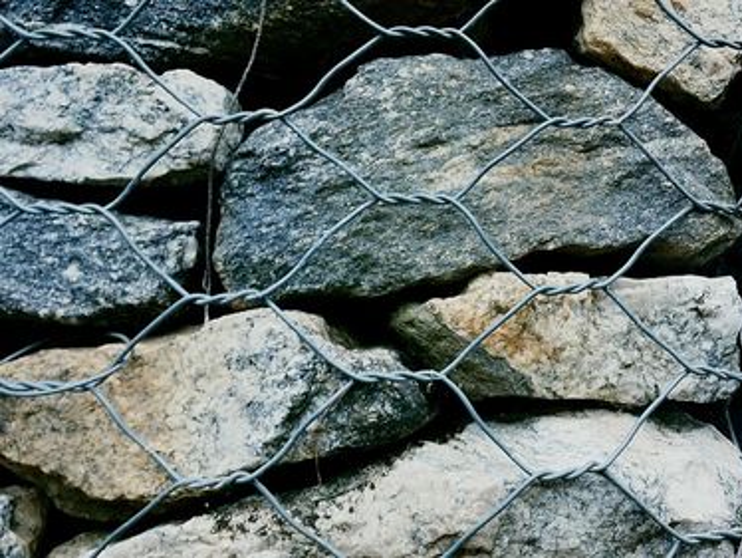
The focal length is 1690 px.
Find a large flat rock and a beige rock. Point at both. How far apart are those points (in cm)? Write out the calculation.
Large flat rock: pixel (445, 157), depth ≈ 84.3 cm
Beige rock: pixel (584, 338), depth ≈ 83.2 cm
Offset across the image ≈ 11.3 cm
Depth offset = 84.3 - 83.2 = 1.1 cm
Total distance = √(offset across the image² + depth offset²) = √(11.3² + 1.1²) = 11.4 cm
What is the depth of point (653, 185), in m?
0.86
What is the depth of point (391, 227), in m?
0.83
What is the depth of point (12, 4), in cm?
84.4
